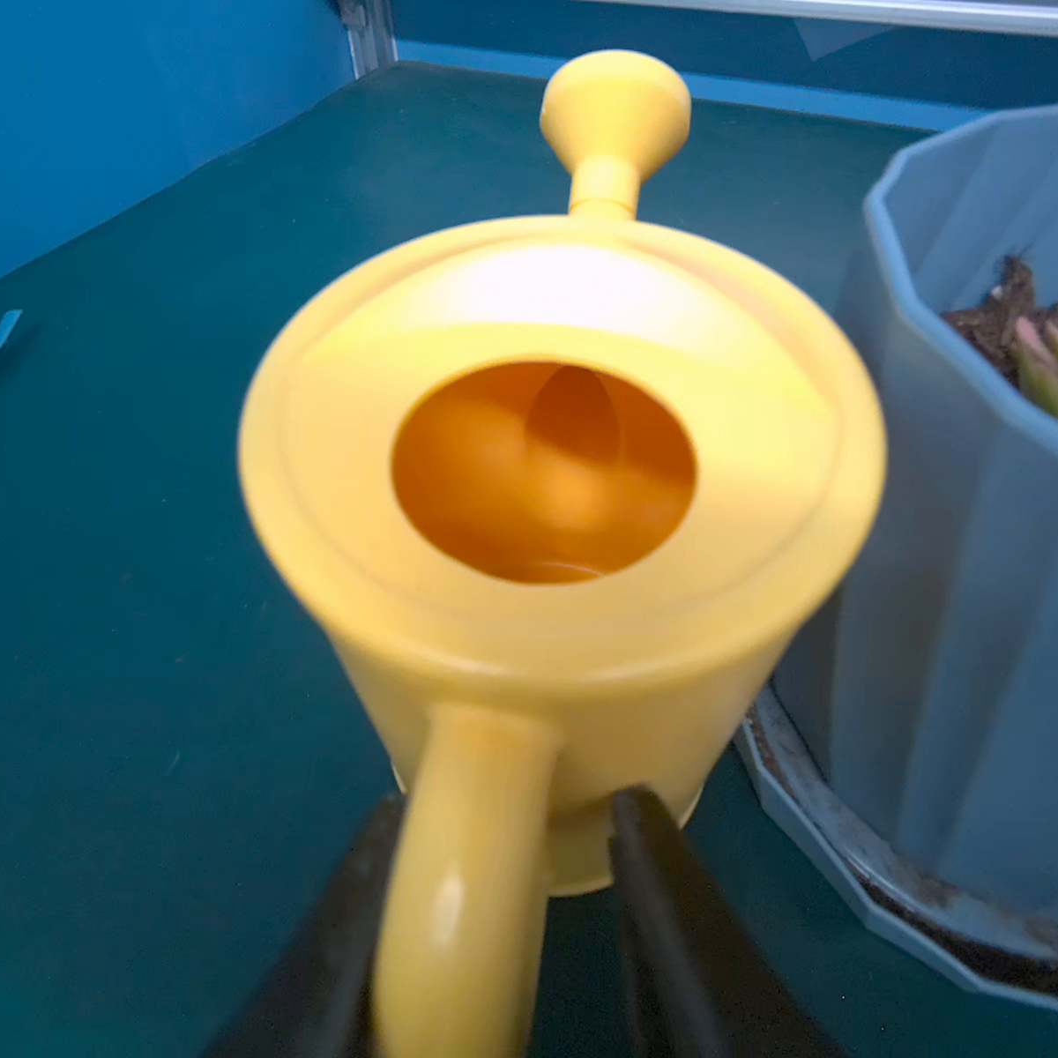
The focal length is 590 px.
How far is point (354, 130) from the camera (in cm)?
54.4
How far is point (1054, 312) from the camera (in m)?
0.155
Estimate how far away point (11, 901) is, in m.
0.161
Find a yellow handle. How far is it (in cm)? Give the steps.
Location: (467, 887)
Edge pixels: (391, 876), (546, 898)
Apparent size = sqrt((546 - 391)^2 + (898 - 876)^2) = 157 px
True size: about 1.8 cm
Depth = focal length * true size / apparent size = 590 * 1.8 / 157 = 6.8 cm
